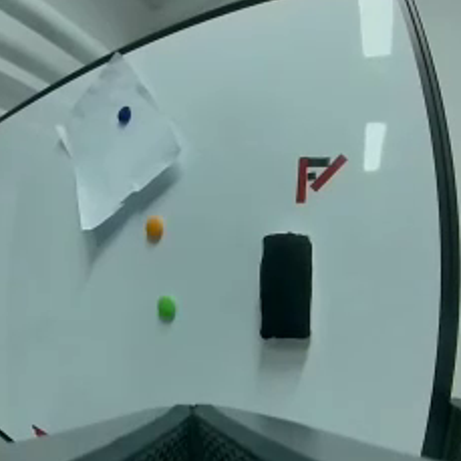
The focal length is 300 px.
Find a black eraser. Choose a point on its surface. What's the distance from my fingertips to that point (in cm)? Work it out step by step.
Where the fingertips would meet: pixel (173, 395), depth ≈ 10.7 cm
Black eraser: pixel (288, 252), depth ≈ 31.7 cm
Forward = object depth − fingertip depth = 31.7 − 10.7 = 21.0 cm
Right of the fingertips ≈ 11.1 cm
Down from the fingertips ≈ -5.3 cm
Straight-line distance = √(forward² + right² + down²) = √(21.0² + 11.1² + (-5.3)²) = 24.3 cm
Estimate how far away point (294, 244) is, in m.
0.32
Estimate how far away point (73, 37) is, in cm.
85.2
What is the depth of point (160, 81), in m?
0.49
